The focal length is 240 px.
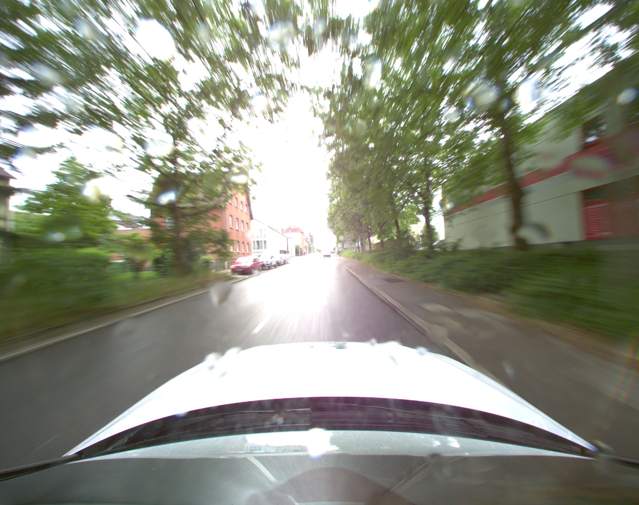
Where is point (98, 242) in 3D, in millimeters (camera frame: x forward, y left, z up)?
(17181, 16219, 619)

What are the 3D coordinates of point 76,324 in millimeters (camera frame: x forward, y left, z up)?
(5039, 5215, -1529)

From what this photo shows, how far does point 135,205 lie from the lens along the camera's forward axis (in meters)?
13.7

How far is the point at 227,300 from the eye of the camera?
790 cm

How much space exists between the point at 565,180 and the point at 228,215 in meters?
29.4

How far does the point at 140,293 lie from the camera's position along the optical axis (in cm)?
713

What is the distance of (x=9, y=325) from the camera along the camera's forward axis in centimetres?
412

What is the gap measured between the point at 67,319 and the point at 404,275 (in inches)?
453

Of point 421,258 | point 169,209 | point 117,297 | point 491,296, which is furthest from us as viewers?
point 421,258

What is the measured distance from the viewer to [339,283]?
11.4 meters

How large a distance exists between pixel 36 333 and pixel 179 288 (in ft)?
14.5

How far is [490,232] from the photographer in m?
19.3

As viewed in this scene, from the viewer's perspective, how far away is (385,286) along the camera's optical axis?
939 cm

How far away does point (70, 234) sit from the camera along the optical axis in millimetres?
15716

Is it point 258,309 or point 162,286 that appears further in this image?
point 162,286

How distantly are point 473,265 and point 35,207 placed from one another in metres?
24.0

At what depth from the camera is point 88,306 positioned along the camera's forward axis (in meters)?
5.49

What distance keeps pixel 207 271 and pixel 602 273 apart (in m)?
13.2

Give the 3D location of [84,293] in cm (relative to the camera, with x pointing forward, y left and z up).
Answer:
(538, 538, -93)

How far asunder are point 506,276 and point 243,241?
103 feet

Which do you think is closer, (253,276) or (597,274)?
(597,274)

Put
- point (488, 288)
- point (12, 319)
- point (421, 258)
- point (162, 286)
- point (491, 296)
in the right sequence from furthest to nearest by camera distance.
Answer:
point (421, 258) → point (162, 286) → point (488, 288) → point (491, 296) → point (12, 319)
